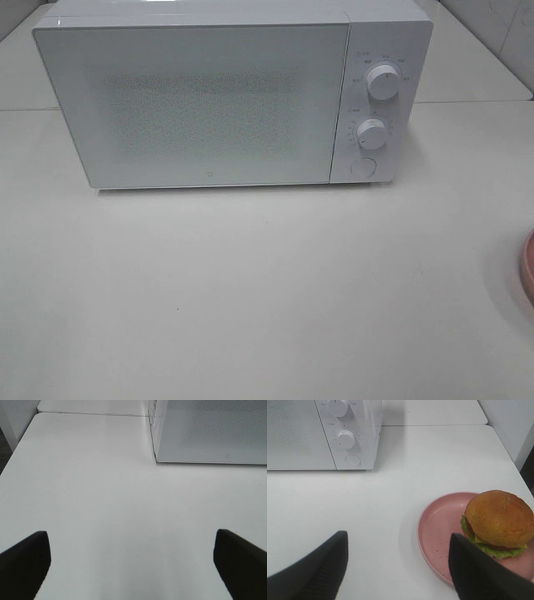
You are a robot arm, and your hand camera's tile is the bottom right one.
### Is the pink plate at (438,529) positioned to the left or right of the gripper in this frame? Tell me briefly.
I'm going with right.

### Is the burger at (498,518) at a distance of less than 0.2 m from the tips of the gripper fingers? Reply YES or NO.
NO

### How far should the end effector advance along its axis to be level with the pink plate at (438,529)? Tell me briefly.
About 0.250 m.

